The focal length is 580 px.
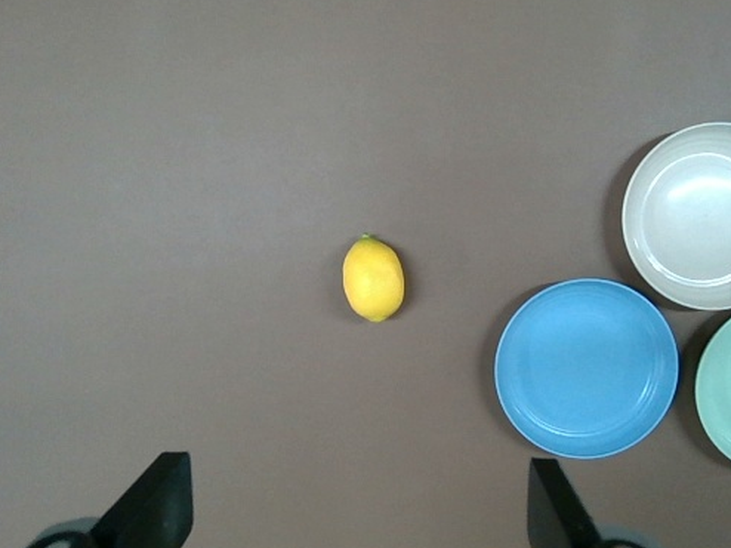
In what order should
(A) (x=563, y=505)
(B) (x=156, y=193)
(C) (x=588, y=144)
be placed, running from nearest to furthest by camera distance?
(A) (x=563, y=505), (C) (x=588, y=144), (B) (x=156, y=193)

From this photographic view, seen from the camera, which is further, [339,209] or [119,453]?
[119,453]

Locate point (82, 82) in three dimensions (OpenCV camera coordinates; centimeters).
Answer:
(-31.6, -21.5, 65.3)

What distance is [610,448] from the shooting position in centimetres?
61.9

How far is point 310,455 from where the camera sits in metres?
0.668

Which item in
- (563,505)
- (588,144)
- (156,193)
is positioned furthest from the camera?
(156,193)

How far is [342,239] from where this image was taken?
2.110ft

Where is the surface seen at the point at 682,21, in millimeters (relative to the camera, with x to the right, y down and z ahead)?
(342, -272, 592)

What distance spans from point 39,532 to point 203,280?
366mm

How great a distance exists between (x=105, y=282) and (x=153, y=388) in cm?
13.4

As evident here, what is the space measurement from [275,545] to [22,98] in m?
0.588

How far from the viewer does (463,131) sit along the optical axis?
62.2cm

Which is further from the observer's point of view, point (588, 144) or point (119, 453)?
point (119, 453)

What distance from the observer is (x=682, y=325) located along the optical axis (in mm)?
619

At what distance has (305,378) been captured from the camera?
2.167 ft

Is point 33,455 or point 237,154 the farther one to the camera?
point 33,455

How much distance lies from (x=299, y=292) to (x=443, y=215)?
182mm

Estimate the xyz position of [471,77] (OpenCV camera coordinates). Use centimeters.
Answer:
(11.6, -21.4, 61.6)

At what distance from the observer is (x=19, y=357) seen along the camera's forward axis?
0.687 metres

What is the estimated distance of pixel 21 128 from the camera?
0.664 metres

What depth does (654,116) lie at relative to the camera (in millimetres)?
602

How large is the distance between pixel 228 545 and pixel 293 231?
0.378 metres

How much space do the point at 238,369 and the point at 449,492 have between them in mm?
280
